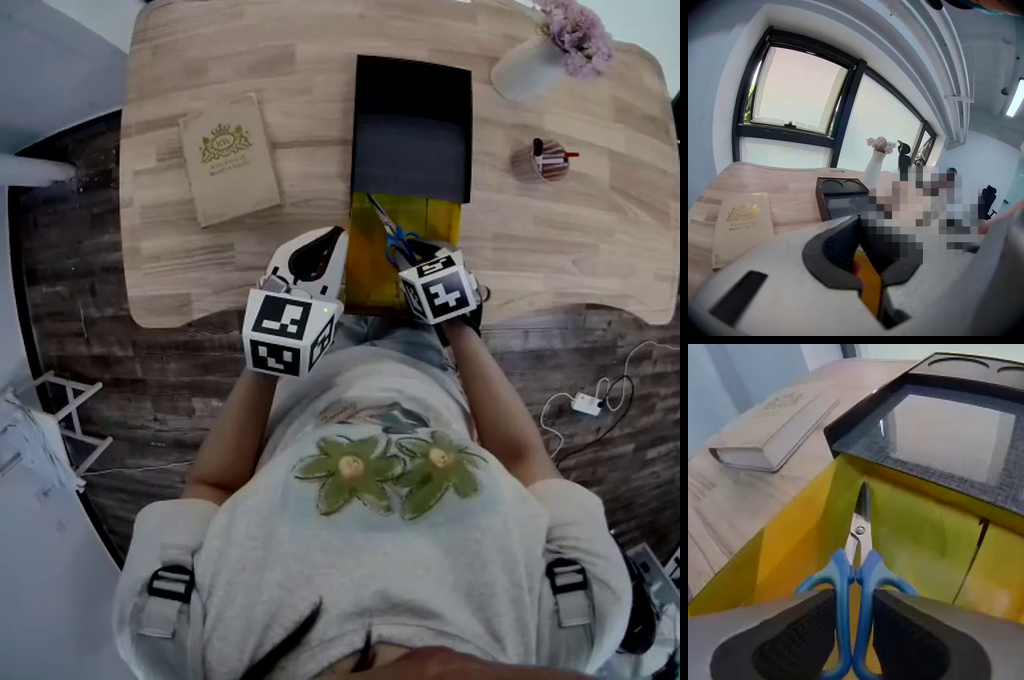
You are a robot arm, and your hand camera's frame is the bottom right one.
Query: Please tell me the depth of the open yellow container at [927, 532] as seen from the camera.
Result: ~0.167 meters.
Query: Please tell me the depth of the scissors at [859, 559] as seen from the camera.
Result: ~0.127 meters.
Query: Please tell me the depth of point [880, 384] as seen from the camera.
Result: ~0.395 meters.
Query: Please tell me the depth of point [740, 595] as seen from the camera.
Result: ~0.159 meters.
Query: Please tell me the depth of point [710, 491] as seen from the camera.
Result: ~0.291 meters.
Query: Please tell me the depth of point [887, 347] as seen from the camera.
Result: ~0.758 meters.
